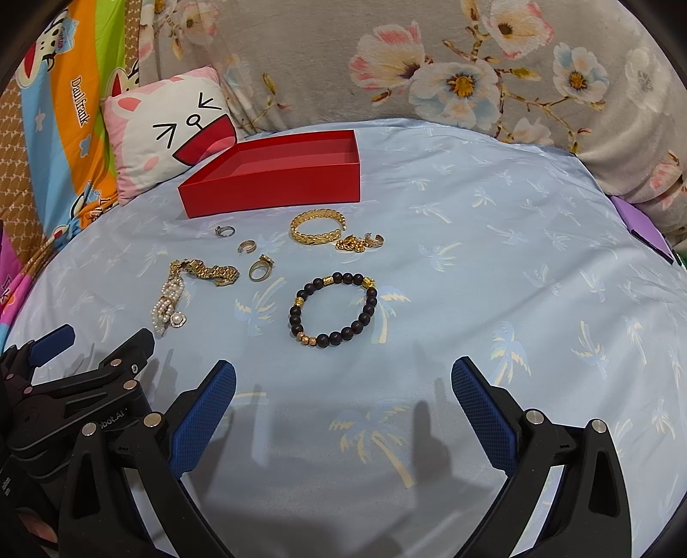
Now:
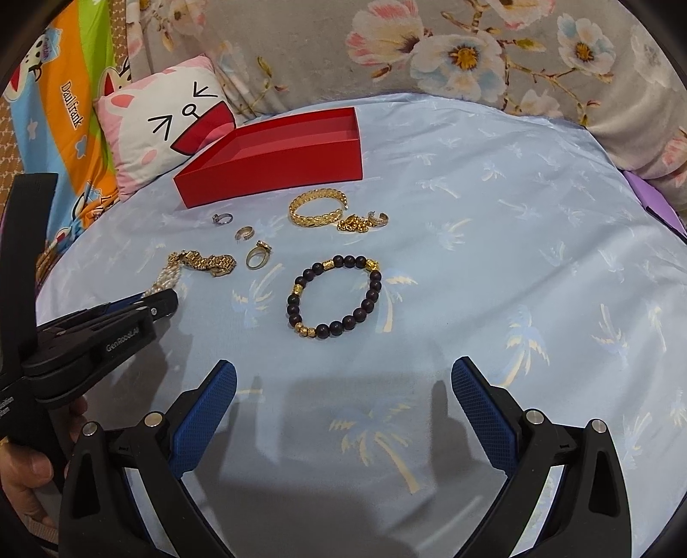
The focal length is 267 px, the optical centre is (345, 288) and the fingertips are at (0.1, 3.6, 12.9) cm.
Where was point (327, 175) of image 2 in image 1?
[327, 196]
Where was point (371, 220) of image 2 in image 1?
[368, 241]
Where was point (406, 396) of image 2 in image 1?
[401, 400]
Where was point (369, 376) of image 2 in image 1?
[366, 382]
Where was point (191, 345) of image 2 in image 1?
[194, 350]
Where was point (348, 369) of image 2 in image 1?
[347, 375]
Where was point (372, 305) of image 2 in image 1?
[368, 318]
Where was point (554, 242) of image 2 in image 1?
[539, 265]
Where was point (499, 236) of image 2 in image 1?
[487, 259]
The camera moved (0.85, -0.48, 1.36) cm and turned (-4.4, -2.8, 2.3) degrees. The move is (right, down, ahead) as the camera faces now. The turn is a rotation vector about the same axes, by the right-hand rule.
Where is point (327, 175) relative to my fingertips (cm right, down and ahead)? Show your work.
Match in image 1: (327, 196)
Lens distortion: small
Without the rotation = (327, 196) rotated by (4.4, 2.8, -2.3) degrees = (336, 173)
Parallax in x = 336 - 327 = 9 px, too small to triangulate
Depth by eye ≈ 28.4 cm
Right of the camera ≈ -2.0 cm
Down from the camera ≈ -12.9 cm
From the fingertips = (right, down, depth) - fingertips = (-2.0, -12.9, 28.4) - (0.1, 3.6, 12.9) = (-2.1, -16.5, 15.5) cm
Between the fingers? no
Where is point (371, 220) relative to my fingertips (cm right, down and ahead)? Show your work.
Match in image 1: (368, 241)
Lens distortion: small
Without the rotation = (368, 241) rotated by (4.4, 2.8, -2.3) degrees = (379, 218)
Parallax in x = 379 - 371 = 8 px, too small to triangulate
Depth by eye ≈ 22.3 cm
Right of the camera ≈ 2.3 cm
Down from the camera ≈ -5.8 cm
From the fingertips = (right, down, depth) - fingertips = (2.3, -5.8, 22.3) - (0.1, 3.6, 12.9) = (2.2, -9.4, 9.4) cm
Between the fingers? no
